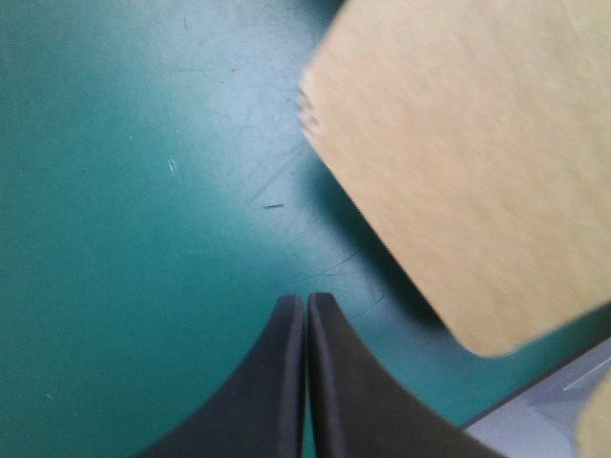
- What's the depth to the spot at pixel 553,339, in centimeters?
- 21.5 centimeters
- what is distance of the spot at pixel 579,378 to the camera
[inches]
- 8.3 inches
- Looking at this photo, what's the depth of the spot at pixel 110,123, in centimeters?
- 21.9 centimeters
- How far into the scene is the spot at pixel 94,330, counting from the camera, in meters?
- 0.209 meters
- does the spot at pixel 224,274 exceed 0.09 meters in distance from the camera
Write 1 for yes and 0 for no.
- 1
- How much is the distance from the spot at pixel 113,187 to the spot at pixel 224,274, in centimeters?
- 6.5 centimeters
